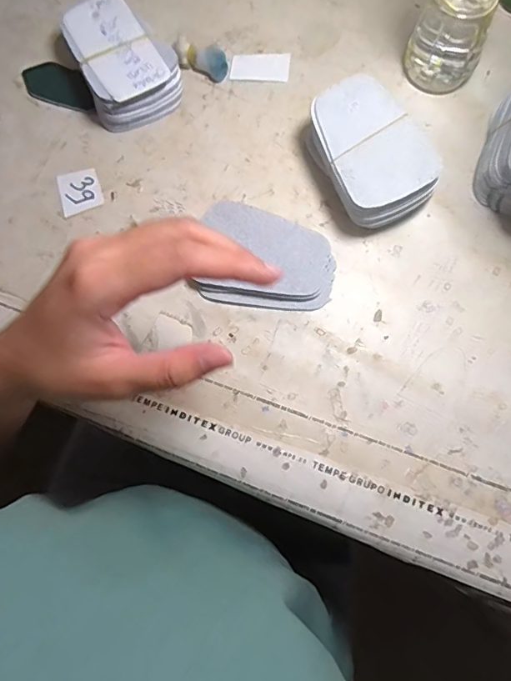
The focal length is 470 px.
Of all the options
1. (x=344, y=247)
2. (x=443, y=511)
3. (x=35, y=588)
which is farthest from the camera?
(x=344, y=247)

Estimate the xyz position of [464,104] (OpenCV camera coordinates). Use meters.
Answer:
(0.180, -0.203, 0.398)

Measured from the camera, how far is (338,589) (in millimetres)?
525

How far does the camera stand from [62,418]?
0.59 metres

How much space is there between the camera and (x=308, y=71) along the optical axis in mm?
410

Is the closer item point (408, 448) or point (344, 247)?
point (408, 448)

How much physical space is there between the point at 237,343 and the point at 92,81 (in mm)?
234

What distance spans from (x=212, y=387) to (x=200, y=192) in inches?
6.33

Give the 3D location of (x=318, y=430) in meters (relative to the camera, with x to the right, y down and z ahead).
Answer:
(0.046, 0.065, 0.346)

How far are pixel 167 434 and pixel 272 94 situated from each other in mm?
300

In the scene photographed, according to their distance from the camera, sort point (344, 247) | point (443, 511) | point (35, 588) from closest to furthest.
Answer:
point (35, 588) → point (443, 511) → point (344, 247)

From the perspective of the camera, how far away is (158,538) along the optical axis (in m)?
0.29

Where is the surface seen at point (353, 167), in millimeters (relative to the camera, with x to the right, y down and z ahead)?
(73, -127, 343)

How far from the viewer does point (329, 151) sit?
34.7cm

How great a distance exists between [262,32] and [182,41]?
77 millimetres

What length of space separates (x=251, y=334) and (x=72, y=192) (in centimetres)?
19.0

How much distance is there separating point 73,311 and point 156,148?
9.79 inches

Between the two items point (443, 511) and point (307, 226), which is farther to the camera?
point (307, 226)

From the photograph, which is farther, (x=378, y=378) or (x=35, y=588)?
(x=378, y=378)

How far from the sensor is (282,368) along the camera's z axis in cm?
35.6

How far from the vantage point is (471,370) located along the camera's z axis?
352mm

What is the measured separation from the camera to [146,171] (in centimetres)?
39.3

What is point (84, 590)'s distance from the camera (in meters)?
0.23
